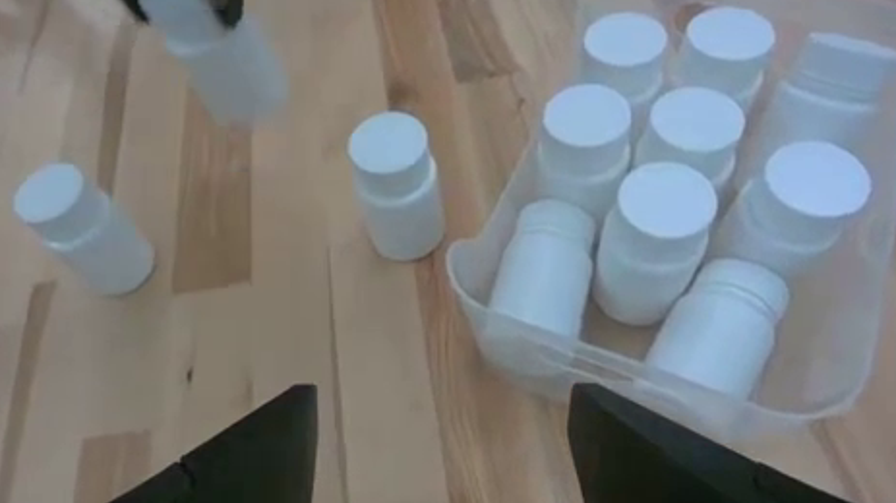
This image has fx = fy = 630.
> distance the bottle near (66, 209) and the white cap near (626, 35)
Around 27.0 centimeters.
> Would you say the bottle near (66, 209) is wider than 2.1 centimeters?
Yes.
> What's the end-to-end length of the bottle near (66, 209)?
Around 7.7 centimeters.
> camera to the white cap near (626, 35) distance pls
Around 28.2 centimeters.
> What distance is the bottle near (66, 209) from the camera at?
Around 29.4 centimeters.
